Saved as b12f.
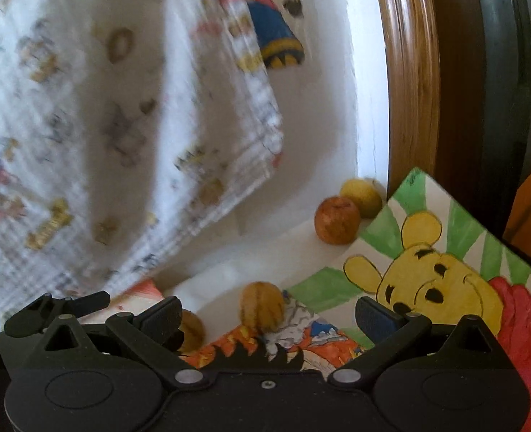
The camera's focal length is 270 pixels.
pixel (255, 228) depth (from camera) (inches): 15.0
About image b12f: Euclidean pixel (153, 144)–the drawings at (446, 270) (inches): 14.4
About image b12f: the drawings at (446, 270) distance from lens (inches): 10.8
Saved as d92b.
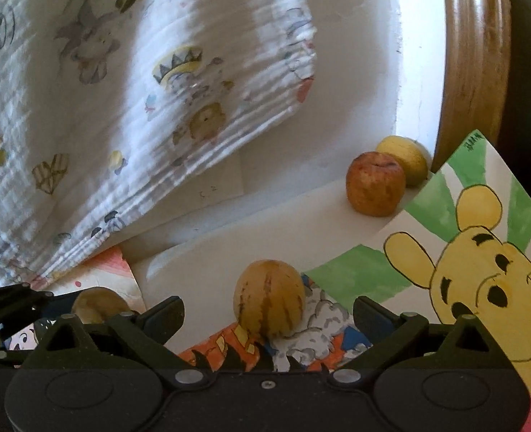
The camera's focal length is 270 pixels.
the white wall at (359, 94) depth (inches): 10.7
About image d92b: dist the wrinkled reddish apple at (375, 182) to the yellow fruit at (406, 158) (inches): 2.7
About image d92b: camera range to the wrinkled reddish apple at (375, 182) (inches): 9.4
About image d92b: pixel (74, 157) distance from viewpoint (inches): 6.3
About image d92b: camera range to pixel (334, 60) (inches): 9.3
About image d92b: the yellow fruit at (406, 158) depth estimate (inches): 10.5
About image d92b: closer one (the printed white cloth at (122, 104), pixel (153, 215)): printed white cloth at (122, 104)
